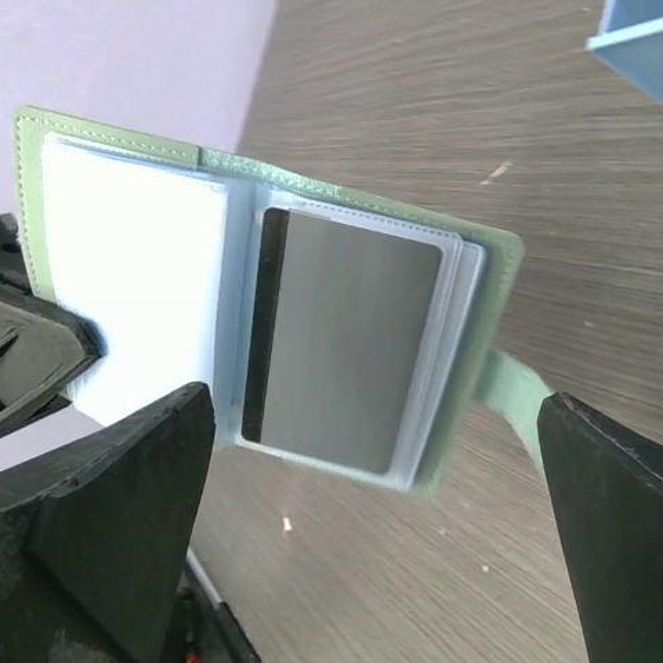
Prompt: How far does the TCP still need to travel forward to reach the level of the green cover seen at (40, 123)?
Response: 7.8 cm

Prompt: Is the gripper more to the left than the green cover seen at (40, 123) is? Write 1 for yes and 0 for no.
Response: 0

